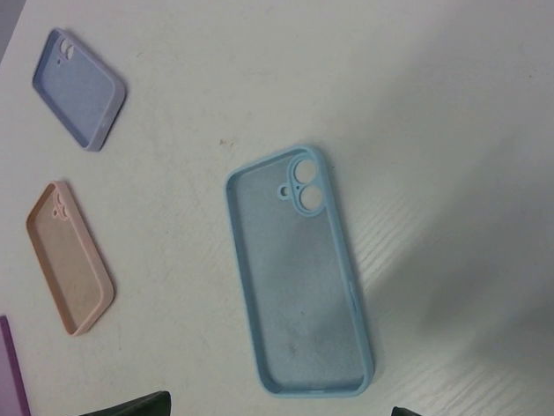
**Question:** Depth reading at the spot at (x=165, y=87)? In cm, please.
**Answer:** 25.1

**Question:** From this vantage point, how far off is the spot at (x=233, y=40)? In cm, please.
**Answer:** 21.6

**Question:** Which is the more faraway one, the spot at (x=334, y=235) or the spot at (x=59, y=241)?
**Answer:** spot at (x=59, y=241)

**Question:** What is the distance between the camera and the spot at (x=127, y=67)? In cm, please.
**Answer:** 26.6

